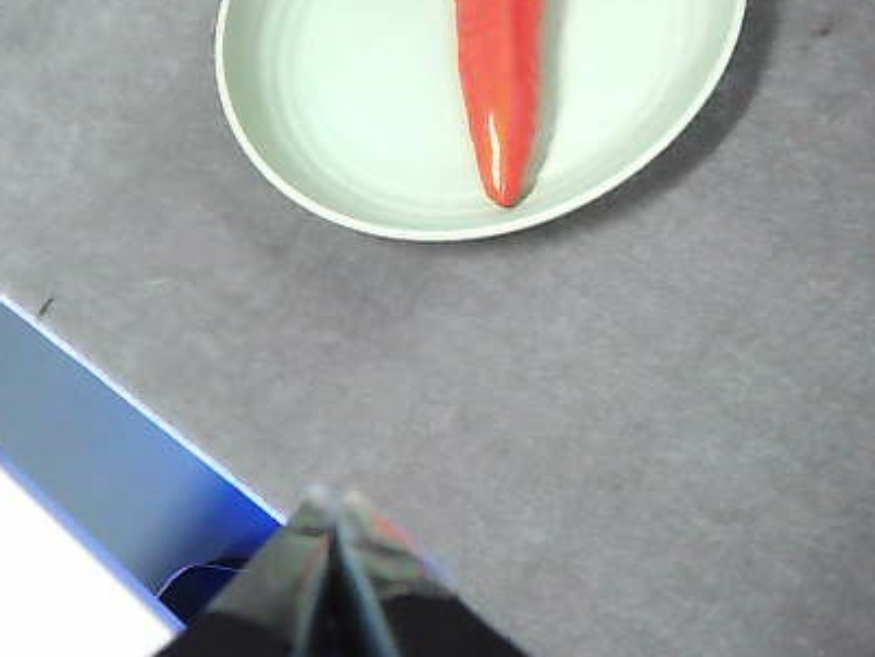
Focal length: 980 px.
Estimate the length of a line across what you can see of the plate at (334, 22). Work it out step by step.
Real size ≈ 19.6 cm
Opposite edges: (218, 32), (743, 19)
Size in pixels = √((743 - 218)² + (32 - 19)²) = 525 px
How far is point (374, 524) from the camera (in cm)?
12.0
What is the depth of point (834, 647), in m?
0.285
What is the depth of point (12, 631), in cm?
38.0
